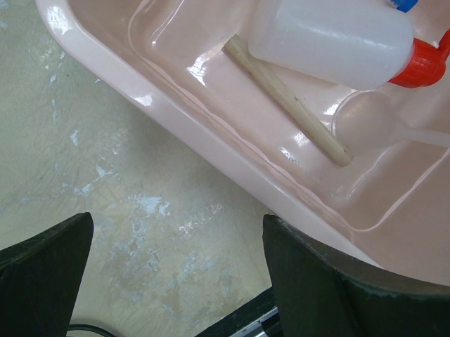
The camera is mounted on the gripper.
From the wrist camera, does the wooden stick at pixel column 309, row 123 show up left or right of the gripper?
Right
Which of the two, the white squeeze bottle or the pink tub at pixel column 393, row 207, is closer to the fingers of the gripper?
The white squeeze bottle
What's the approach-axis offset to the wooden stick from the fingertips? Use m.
0.126 m
